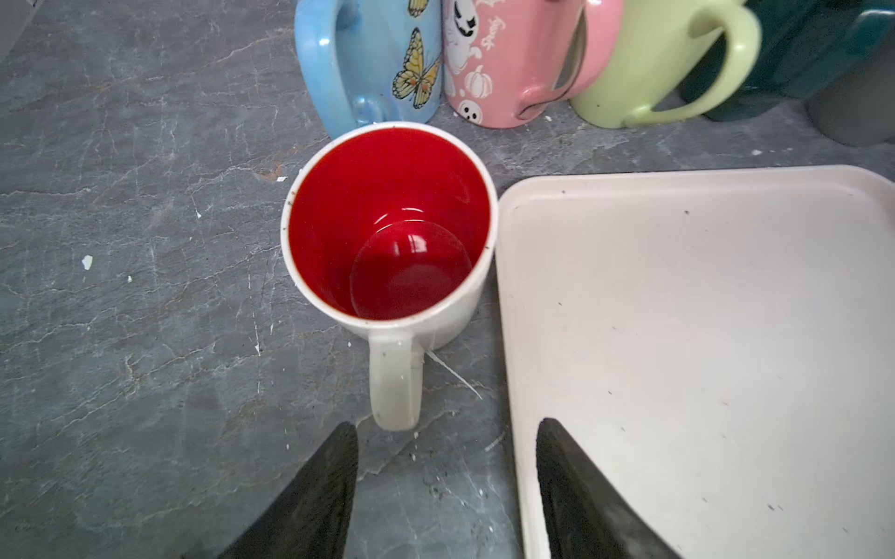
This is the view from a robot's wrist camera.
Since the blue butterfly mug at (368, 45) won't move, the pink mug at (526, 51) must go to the left in the image to meet it.
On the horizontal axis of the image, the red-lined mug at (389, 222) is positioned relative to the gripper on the left.
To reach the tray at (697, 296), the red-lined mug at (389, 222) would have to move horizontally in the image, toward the right.
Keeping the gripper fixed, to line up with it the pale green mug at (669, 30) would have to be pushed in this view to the left.
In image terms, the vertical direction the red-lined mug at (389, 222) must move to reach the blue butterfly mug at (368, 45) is up.
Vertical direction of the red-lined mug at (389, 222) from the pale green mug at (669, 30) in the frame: down
